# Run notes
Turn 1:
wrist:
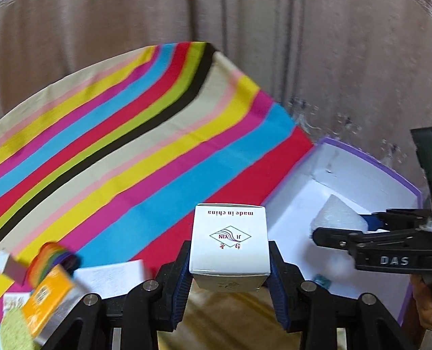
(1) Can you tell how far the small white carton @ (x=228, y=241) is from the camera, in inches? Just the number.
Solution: 4.1
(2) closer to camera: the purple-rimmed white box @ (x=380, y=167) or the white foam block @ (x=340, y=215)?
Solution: white foam block
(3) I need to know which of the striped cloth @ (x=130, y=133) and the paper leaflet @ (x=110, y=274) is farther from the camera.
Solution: striped cloth
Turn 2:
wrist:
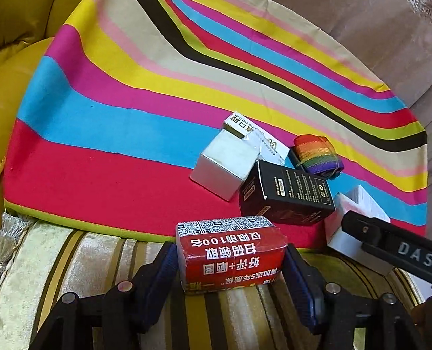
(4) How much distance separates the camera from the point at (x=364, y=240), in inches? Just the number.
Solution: 4.5
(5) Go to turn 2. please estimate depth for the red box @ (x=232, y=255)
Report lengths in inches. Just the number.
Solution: 3.7
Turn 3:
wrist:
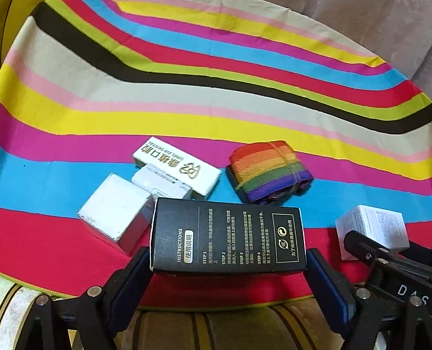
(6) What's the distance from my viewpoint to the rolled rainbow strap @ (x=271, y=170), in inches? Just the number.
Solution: 7.0
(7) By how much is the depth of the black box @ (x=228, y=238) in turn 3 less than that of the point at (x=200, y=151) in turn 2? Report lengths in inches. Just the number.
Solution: 4.2
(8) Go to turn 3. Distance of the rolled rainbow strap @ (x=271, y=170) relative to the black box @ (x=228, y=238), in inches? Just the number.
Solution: 3.8
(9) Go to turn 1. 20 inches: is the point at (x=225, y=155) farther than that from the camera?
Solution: no
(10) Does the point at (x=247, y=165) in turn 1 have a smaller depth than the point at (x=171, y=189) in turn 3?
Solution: no
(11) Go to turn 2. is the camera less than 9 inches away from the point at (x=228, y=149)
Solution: yes
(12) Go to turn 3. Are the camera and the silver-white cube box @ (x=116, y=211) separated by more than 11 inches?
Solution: no
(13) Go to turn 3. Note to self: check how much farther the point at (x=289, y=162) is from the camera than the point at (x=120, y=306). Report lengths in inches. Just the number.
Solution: 4.8
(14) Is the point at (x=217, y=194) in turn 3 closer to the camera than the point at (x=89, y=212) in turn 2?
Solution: no
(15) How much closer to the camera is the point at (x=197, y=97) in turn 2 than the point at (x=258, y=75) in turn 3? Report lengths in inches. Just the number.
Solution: 5.2
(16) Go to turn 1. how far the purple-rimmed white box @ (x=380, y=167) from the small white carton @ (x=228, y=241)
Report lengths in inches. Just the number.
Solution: 14.9
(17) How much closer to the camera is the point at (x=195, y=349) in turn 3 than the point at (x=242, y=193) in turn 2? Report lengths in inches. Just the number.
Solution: 3.7
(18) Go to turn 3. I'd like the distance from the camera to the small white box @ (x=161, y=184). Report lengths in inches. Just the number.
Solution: 6.1
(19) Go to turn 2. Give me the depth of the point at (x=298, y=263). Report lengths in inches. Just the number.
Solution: 3.5
